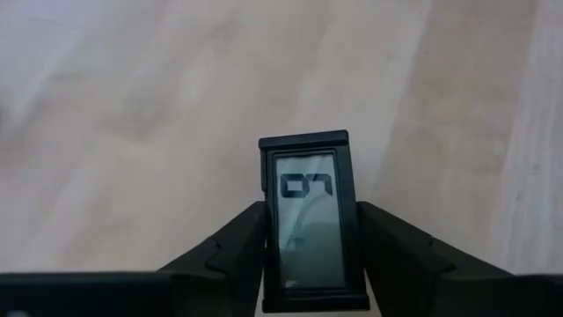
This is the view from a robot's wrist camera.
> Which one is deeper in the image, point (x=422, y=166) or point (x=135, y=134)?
point (x=135, y=134)
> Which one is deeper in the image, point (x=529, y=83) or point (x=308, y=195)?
point (x=529, y=83)
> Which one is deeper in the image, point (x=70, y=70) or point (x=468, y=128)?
point (x=70, y=70)
